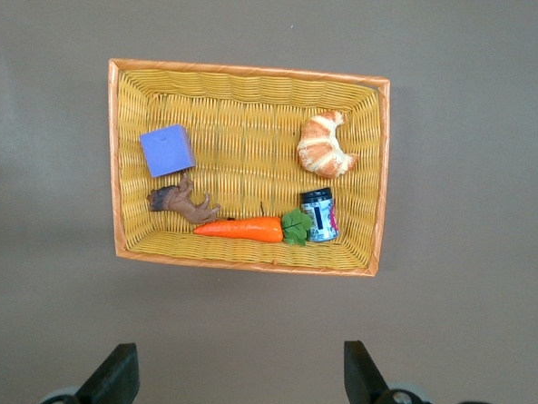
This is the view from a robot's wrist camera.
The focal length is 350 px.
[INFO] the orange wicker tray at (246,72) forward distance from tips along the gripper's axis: 35 centimeters
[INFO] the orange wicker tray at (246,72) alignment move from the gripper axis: 1 centimeter to the left, 22 centimeters up
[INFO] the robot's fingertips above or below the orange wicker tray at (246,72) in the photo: below
